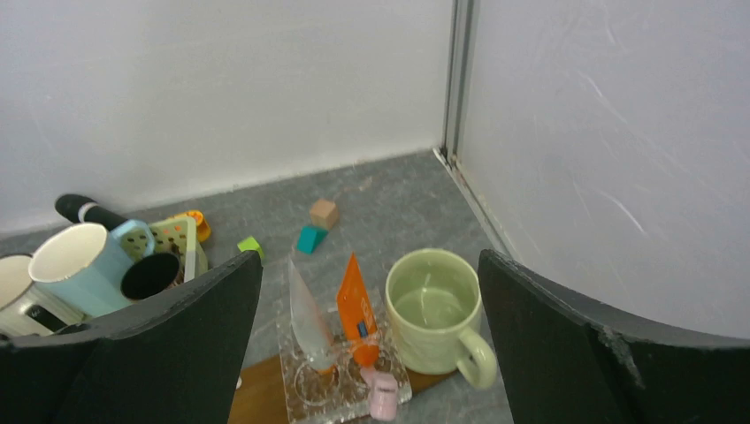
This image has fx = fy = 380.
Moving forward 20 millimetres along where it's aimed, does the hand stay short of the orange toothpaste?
Yes.

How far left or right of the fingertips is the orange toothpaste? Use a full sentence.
With respect to the gripper tips, the lateral displacement of the orange toothpaste is 13 millimetres left.

